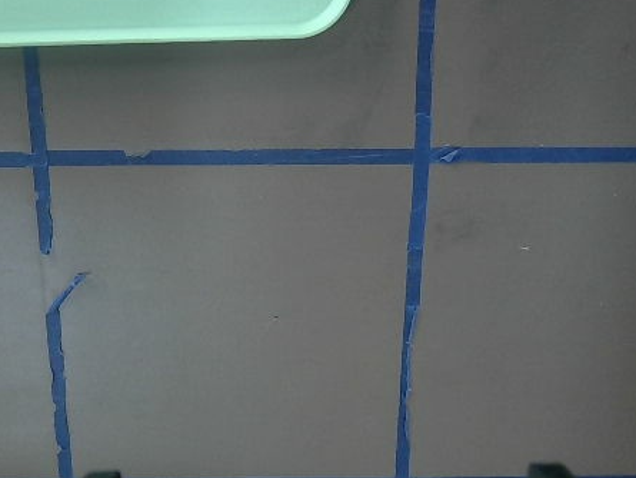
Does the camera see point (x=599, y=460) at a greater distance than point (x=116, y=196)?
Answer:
yep
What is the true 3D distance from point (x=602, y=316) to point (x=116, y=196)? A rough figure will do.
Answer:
approximately 34 centimeters
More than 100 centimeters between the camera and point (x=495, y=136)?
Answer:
nope
